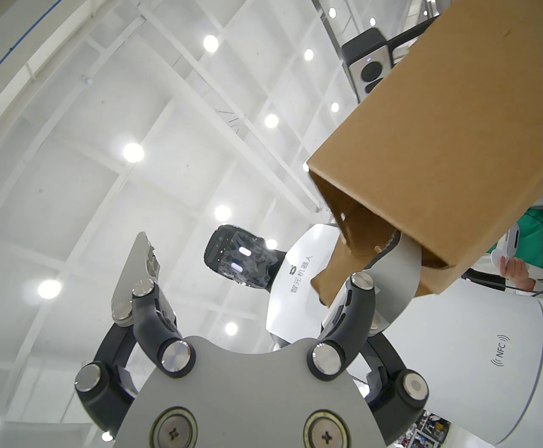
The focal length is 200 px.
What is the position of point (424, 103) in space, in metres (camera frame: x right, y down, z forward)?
(0.082, -0.058, 0.088)

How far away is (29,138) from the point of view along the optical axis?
7.983 feet

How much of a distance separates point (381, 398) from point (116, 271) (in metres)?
4.061

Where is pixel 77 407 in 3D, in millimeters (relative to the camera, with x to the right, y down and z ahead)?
(-2990, 3163, 3315)

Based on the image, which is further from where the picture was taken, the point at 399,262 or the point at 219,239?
the point at 219,239

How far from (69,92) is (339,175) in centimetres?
392.6

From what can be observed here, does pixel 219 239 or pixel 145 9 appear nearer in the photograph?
pixel 219 239

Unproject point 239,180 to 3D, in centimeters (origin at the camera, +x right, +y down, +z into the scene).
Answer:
(-30.1, -78.4, 380.7)

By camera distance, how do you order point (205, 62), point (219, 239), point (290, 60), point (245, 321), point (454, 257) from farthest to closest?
point (245, 321) > point (290, 60) > point (205, 62) > point (219, 239) > point (454, 257)

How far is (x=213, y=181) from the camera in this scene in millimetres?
3644

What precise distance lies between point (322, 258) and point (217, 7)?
14.270 feet

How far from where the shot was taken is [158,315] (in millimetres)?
74

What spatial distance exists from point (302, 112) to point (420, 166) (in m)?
4.606

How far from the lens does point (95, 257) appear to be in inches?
124.49

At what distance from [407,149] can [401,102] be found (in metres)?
0.026

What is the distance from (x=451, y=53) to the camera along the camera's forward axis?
0.282 feet

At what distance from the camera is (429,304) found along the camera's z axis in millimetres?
289

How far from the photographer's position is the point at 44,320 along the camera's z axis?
2.772 metres

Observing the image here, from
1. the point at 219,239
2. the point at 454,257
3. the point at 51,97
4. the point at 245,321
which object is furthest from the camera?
the point at 245,321

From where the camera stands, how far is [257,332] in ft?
15.117

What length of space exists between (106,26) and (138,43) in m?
0.459

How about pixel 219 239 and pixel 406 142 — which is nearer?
pixel 406 142

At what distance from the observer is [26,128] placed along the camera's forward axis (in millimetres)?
2388
